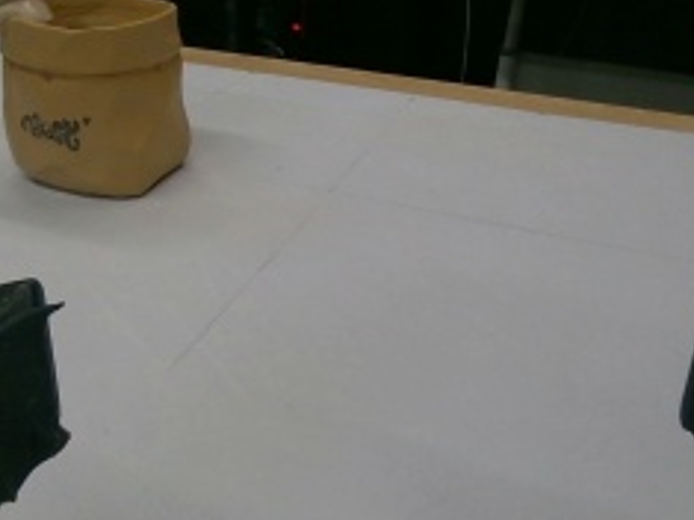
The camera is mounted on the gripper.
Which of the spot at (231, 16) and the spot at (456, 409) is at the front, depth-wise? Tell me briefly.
The spot at (456, 409) is closer to the camera.
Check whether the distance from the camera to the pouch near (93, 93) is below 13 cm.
No.
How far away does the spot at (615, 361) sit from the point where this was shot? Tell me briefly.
That's 21.3 cm.
